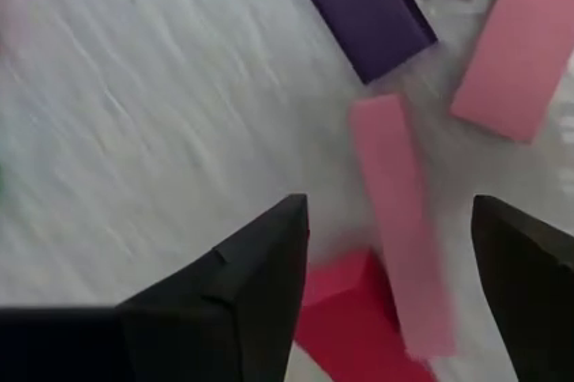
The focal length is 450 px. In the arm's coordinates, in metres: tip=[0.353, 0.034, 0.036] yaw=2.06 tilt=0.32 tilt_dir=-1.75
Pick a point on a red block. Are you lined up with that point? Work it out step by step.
Red block: at (347, 321)
Going straight down, the gripper lands at: (402, 196)
Offset right in the image: about -0.017 m
Offset up in the image: about -0.042 m
Image right, in the arm's axes = (cos(yaw), sin(yaw)) = (cos(2.06), sin(2.06)) = (-0.470, 0.883)
Image up, in the arm's axes = (-sin(yaw), cos(yaw)) = (-0.883, -0.470)
Move = offset right * image right + offset up * image up = -0.017 * (-0.470, 0.883) + (-0.042) * (-0.883, -0.470) = (0.045, 0.005) m
New position = tip + move = (0.353, 0.034) + (0.045, 0.005) = (0.398, 0.039) m
Distance to move = sqrt(0.045^2 + 0.005^2) = 0.045 m
Lined up (within 0.02 m)? 0.045 >= 0.02, so no
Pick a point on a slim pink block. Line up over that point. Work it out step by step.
Slim pink block: at (393, 212)
Going straight down, the gripper lands at: (402, 196)
Offset right in the image: about -0.002 m
Offset up in the image: about -0.004 m
Image right, in the arm's axes = (cos(yaw), sin(yaw)) = (cos(2.06), sin(2.06)) = (-0.470, 0.883)
Image up, in the arm's axes = (-sin(yaw), cos(yaw)) = (-0.883, -0.470)
Move = offset right * image right + offset up * image up = -0.002 * (-0.470, 0.883) + (-0.004) * (-0.883, -0.470) = (0.004, 0.000) m
New position = tip + move = (0.353, 0.034) + (0.004, 0.000) = (0.357, 0.034) m
Distance to move = sqrt(0.004^2 + 0.000^2) = 0.004 m
Already lined up (within 0.02 m)? 0.004 < 0.02, so yes
